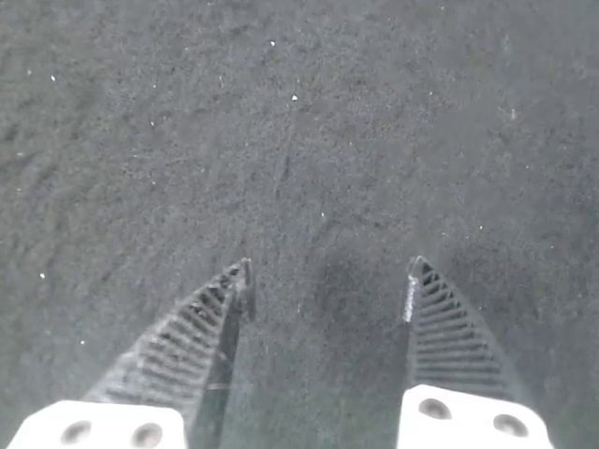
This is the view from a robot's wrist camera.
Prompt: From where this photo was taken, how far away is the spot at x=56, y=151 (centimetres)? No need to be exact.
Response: 16 cm

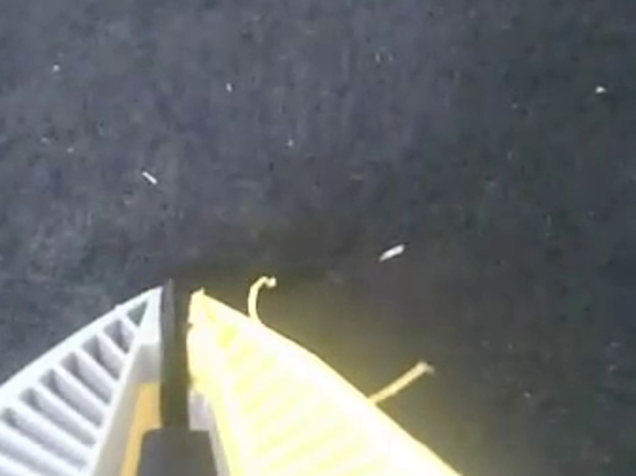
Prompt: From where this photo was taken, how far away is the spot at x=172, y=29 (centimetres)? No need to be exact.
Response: 13 cm

